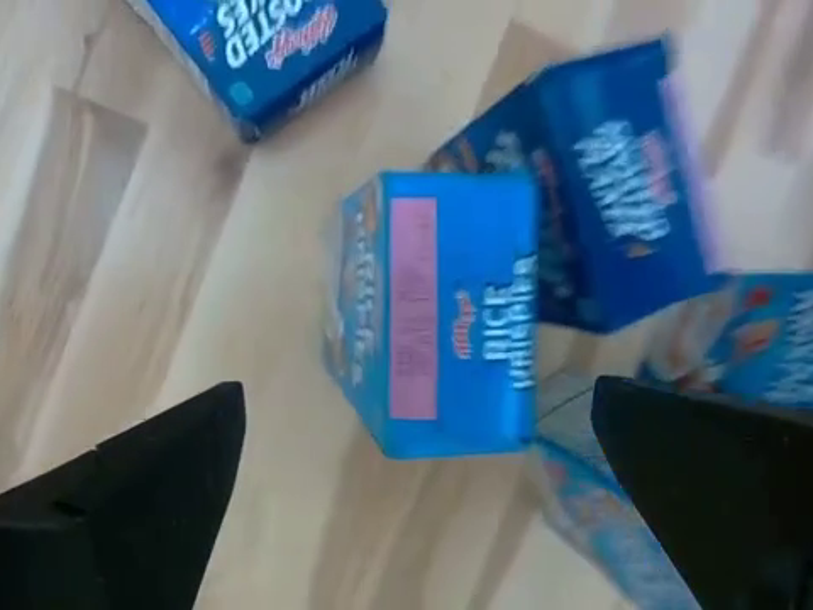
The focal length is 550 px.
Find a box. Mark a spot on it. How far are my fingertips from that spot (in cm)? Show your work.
Where the fingertips would meet: at (417, 406), depth ≈ 11.0 cm
Box: at (432, 234), depth ≈ 12.9 cm
Ahead = object depth - fingertip depth = 12.9 - 11.0 = 1.9 cm
Right of the fingertips ≈ 0.5 cm
Down from the fingertips ≈ -3.7 cm
Total distance = √(ahead² + right² + down²) = √(1.9² + 0.5² + (-3.7)²) = 4.2 cm
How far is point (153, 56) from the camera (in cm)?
23.2
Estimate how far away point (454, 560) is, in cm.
27.6
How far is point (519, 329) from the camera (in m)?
0.132
